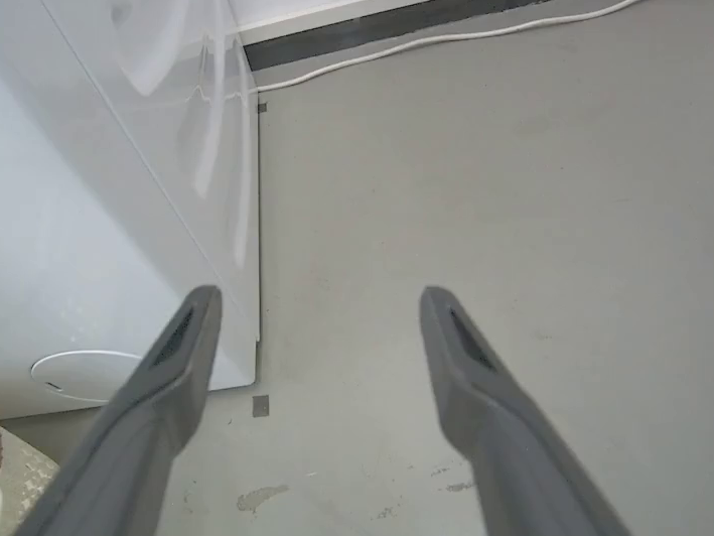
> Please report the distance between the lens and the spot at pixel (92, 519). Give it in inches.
2.3 inches
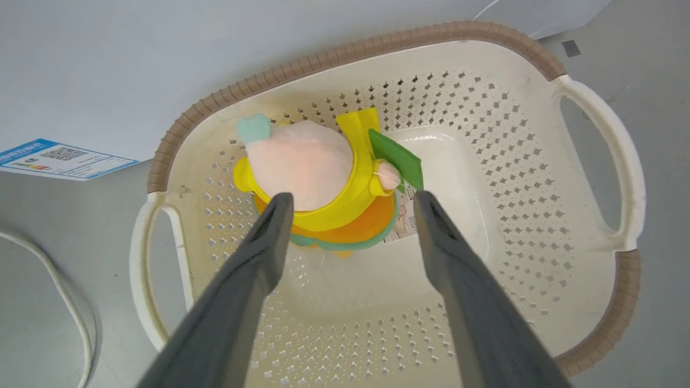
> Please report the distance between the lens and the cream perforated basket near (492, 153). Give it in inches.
11.0 inches
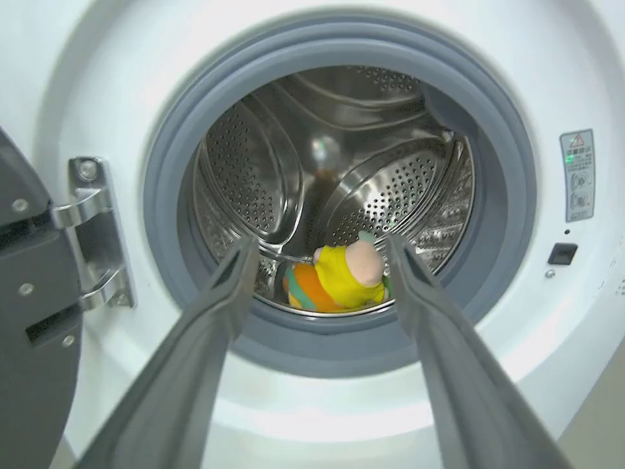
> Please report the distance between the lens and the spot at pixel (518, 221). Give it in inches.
10.4 inches
